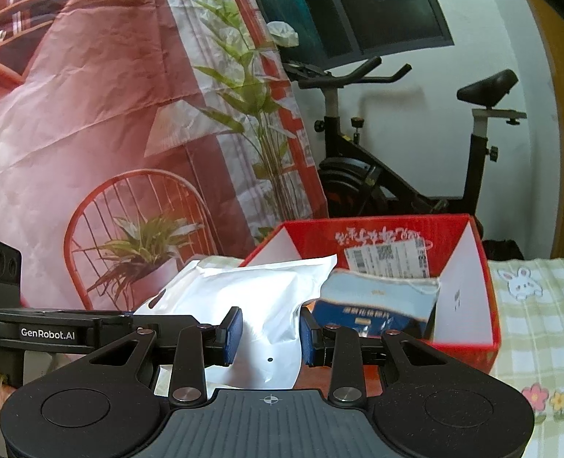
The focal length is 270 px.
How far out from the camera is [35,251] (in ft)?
1.33

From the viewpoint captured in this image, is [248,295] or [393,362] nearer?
[393,362]

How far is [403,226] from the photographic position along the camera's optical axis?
362 mm

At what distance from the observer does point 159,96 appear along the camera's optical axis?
23.63 inches

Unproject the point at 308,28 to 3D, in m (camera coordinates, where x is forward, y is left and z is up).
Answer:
(1.281, -0.170, 1.181)

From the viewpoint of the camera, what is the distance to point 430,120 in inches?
39.58

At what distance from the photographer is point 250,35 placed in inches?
30.96

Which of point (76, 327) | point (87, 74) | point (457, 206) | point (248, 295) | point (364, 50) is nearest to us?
point (76, 327)

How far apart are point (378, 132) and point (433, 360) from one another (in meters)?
1.30

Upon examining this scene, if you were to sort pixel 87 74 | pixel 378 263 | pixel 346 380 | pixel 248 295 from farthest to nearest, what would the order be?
pixel 87 74 → pixel 378 263 → pixel 248 295 → pixel 346 380

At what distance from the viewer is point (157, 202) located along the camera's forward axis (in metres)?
0.63

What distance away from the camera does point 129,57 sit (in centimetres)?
51.9

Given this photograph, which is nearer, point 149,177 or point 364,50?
point 149,177

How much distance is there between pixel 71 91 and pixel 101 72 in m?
0.09

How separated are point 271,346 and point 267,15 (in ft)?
6.05

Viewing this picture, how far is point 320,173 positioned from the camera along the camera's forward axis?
3.801 feet

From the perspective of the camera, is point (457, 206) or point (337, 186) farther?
point (337, 186)

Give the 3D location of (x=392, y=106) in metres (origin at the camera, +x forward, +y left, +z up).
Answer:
(1.089, -0.509, 0.565)

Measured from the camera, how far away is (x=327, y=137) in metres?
1.09

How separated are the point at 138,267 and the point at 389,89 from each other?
120.8 centimetres

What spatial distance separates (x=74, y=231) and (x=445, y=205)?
38.50 inches

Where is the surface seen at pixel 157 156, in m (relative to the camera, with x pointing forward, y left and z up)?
(0.618, 0.308, 0.187)

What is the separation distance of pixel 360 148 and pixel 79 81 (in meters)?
0.97
